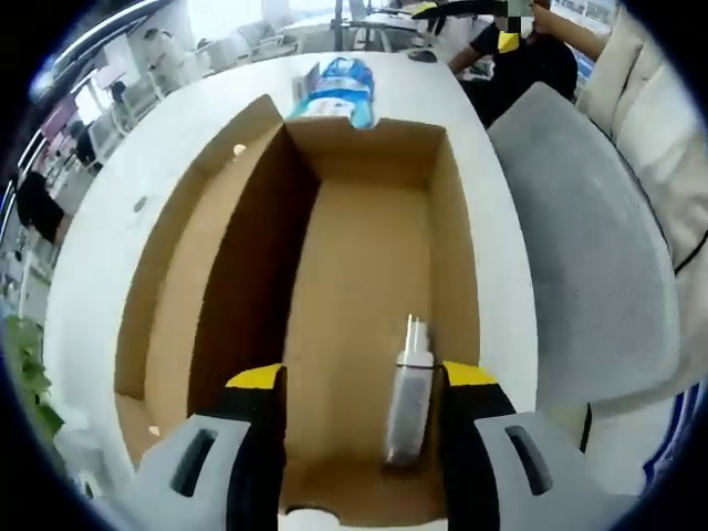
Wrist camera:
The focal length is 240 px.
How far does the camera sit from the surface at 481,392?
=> Looks like 3.0 in.
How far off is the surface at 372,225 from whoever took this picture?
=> Roughly 9.2 in from the viewpoint.
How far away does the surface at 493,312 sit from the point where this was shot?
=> That's 7.8 in.
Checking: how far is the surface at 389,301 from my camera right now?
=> Somewhere near 7.9 in.
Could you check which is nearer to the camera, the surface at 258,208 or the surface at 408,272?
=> It looks like the surface at 258,208 is nearer.
